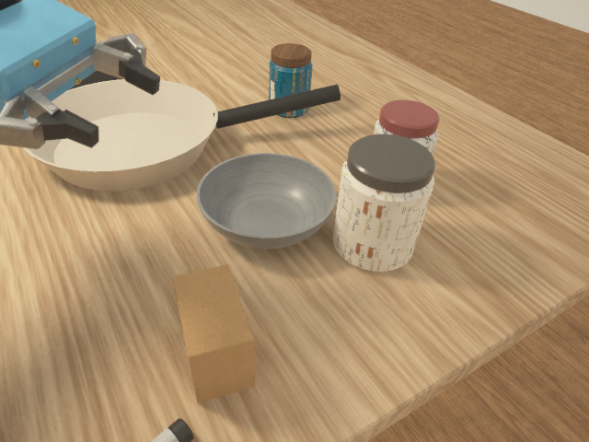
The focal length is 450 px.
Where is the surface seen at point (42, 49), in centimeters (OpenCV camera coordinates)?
(-15.0, -10.3, 26.7)

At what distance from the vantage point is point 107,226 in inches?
19.05

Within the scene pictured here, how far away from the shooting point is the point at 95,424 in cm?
32.5

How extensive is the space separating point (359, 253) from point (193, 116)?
34.6 cm

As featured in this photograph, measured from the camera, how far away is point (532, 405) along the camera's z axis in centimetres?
133.4

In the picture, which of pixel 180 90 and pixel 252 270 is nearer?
pixel 252 270

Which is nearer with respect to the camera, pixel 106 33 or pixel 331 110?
pixel 331 110

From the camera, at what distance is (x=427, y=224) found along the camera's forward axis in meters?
0.51

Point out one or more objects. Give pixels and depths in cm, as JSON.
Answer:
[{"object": "pan", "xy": [149, 131], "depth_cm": 63.0}, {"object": "box", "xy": [215, 332], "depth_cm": 31.2}, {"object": "bowl", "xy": [266, 199], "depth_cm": 52.4}, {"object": "jar", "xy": [382, 201], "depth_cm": 38.6}]

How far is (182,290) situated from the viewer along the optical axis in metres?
0.34

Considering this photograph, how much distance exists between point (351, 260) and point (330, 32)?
70.9 cm

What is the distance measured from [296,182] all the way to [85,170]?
0.23 meters

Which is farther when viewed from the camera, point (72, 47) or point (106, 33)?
point (106, 33)

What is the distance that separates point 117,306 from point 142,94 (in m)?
0.38

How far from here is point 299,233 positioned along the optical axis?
42.3cm

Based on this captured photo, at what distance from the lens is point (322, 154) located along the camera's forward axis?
24.08 inches

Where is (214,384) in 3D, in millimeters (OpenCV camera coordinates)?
(-59, 120, 329)

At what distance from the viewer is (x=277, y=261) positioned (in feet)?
1.49
